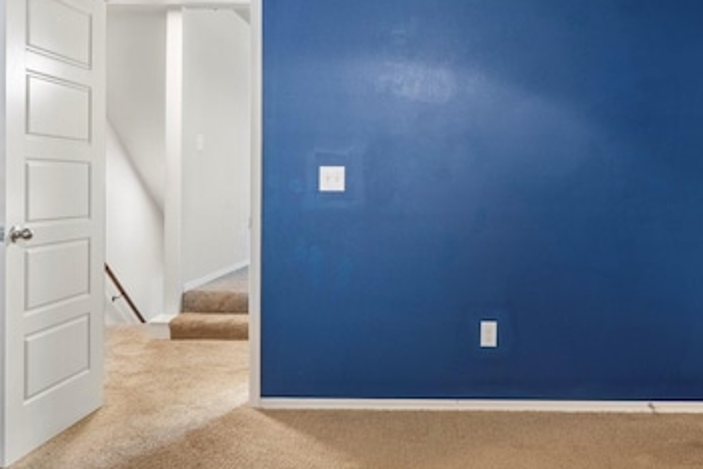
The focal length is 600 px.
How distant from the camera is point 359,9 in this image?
299cm

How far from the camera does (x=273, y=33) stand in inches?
121

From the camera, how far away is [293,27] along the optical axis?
3.05 m

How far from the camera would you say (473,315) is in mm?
3057

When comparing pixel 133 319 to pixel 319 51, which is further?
pixel 133 319

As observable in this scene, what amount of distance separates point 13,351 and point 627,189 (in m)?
2.81

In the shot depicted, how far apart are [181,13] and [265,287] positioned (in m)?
2.56

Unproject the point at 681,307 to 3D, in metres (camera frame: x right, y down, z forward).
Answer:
(1.66, 0.37, 2.90)

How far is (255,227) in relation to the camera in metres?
3.15

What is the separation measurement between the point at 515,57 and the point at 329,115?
0.99 meters

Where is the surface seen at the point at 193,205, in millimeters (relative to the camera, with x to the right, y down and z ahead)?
(-1252, -255, 5085)

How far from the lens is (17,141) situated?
256 centimetres

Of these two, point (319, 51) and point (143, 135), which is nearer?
point (319, 51)

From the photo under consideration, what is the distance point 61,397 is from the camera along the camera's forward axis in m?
2.95

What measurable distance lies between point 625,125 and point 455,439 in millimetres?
1720

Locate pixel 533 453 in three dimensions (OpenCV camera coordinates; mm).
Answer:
(772, 911, 2550)

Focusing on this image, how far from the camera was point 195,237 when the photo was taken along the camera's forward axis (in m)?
5.11

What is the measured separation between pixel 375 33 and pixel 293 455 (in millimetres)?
1992

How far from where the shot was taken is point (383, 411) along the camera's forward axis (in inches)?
122

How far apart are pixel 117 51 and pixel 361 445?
152 inches

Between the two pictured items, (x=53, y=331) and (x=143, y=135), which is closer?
(x=53, y=331)
